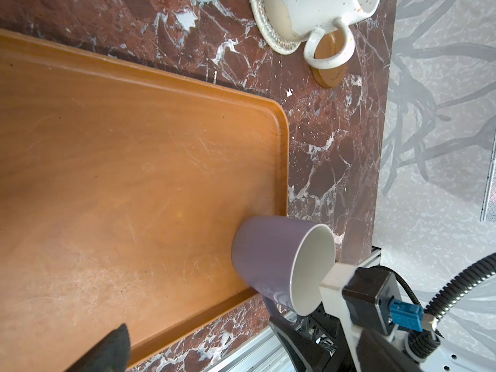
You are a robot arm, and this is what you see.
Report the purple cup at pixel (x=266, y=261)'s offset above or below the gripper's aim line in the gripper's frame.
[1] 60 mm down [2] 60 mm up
1
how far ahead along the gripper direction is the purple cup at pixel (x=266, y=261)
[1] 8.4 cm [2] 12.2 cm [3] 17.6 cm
2
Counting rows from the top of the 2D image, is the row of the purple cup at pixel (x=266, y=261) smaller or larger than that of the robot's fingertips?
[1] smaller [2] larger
1
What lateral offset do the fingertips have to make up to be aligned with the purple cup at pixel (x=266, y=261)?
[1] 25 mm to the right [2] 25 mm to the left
1
